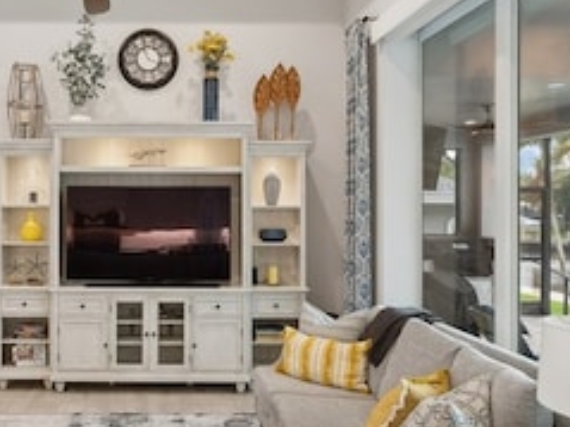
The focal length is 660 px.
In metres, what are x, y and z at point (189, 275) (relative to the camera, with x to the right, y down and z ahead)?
(-0.80, 0.50, 5.26)

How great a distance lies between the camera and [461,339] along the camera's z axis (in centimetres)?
344

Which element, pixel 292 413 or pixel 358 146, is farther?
pixel 358 146

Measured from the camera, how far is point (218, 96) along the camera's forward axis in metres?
5.44

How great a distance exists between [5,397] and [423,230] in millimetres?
3266

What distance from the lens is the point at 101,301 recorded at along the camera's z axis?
5.01 m

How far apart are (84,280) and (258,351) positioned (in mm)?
1502

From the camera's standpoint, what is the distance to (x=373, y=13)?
486 cm

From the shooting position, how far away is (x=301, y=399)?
135 inches

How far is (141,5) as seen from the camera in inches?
211

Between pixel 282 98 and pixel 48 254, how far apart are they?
7.62 feet

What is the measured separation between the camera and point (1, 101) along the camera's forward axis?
5.24 metres

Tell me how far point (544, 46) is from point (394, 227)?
182 centimetres

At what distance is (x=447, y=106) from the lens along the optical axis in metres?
4.39

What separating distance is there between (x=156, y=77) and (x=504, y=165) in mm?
2980

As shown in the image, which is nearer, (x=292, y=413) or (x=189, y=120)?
(x=292, y=413)

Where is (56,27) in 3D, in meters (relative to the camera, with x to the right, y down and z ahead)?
(-1.93, -1.56, 5.27)

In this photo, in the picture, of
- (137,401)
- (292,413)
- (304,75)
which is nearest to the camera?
(292,413)

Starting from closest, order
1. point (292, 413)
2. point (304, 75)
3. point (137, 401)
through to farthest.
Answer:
1. point (292, 413)
2. point (137, 401)
3. point (304, 75)

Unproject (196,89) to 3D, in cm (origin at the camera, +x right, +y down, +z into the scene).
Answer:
(-77, -104, 549)

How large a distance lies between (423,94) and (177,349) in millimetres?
2614

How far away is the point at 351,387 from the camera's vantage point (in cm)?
367
